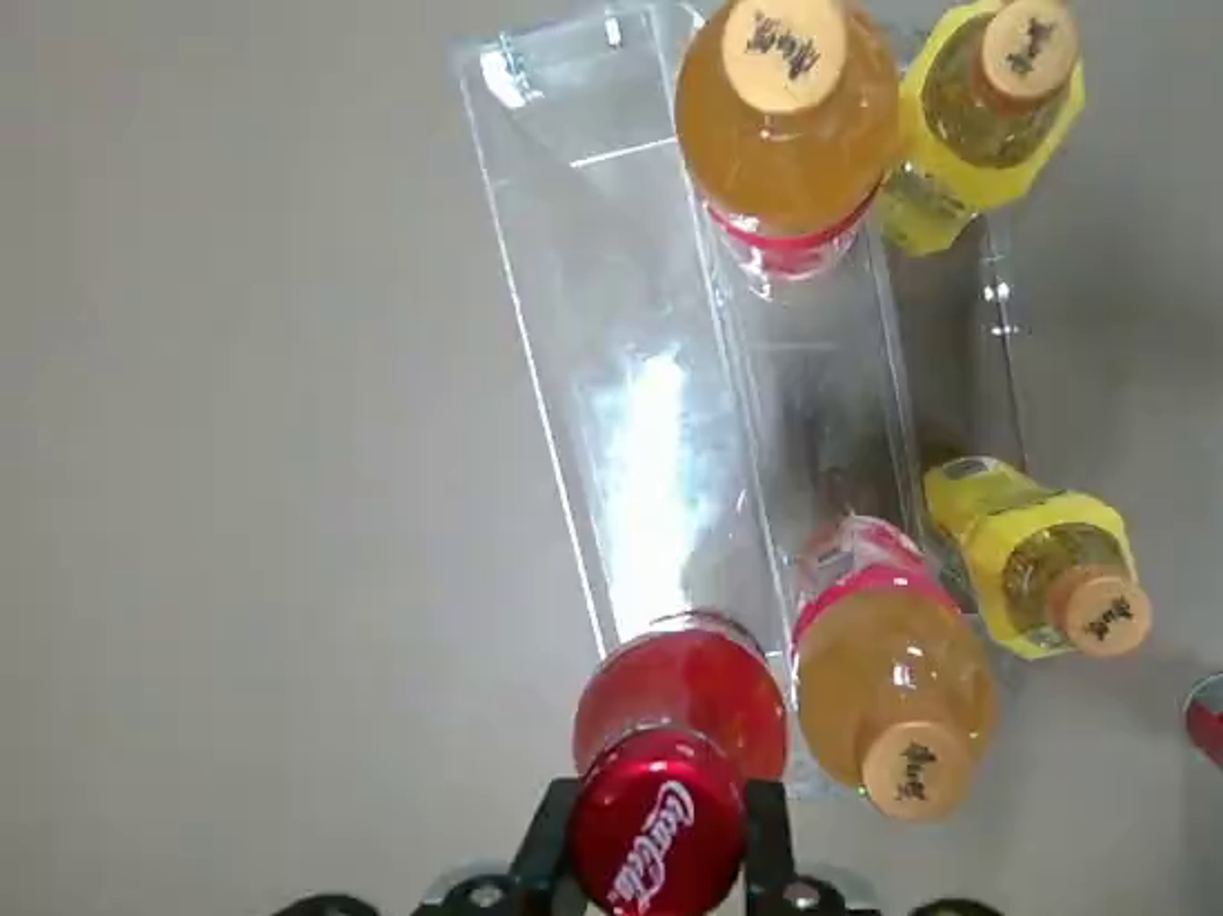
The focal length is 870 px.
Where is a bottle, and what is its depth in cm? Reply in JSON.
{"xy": [1046, 554], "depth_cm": 32.3}
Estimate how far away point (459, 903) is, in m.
0.107
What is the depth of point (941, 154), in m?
0.306
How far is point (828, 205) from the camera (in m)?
0.242
